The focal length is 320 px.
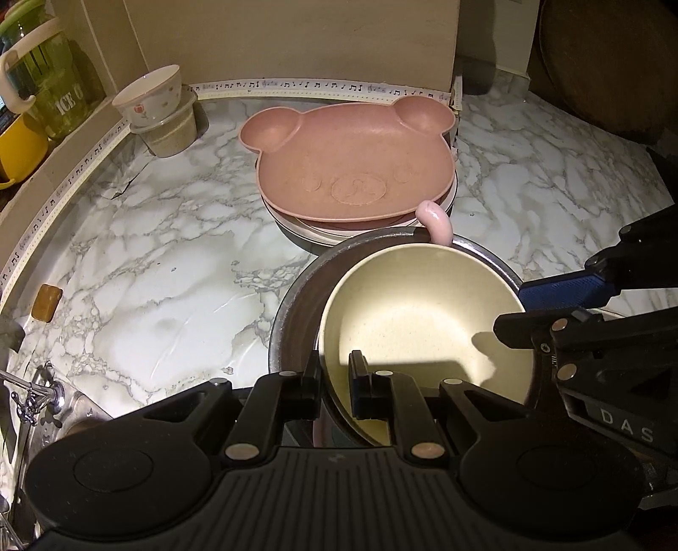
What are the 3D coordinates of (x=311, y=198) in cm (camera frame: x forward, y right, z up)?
(31.0, -2.4, 8.4)

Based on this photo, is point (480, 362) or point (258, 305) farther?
point (258, 305)

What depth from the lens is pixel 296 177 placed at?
1.054 ft

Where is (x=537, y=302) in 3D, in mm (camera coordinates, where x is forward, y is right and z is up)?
(136, 102, -10)

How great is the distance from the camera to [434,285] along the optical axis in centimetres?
17.5

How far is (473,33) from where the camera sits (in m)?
0.40

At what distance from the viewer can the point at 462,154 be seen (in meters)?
0.37

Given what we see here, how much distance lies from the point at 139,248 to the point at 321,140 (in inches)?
9.95

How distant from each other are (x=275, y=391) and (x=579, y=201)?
1.459ft

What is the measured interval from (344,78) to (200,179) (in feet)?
0.77

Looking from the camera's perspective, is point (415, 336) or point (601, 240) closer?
point (415, 336)

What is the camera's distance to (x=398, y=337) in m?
0.17

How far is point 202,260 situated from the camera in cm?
31.1

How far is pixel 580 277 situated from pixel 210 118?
53.8 centimetres

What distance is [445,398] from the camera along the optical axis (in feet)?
0.29

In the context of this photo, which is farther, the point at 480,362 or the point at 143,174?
the point at 143,174

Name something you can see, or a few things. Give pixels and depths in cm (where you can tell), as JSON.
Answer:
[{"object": "pink bear-shaped plate", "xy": [356, 165], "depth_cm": 32.6}, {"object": "brown block", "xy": [46, 301]}, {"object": "cream bowl", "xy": [423, 321], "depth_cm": 17.7}, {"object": "flowered bowl", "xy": [148, 96], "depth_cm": 31.5}, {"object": "steel bowl", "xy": [296, 305], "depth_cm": 20.2}, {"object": "pink handle", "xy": [436, 221], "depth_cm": 19.5}]

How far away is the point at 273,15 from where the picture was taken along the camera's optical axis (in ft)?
0.95
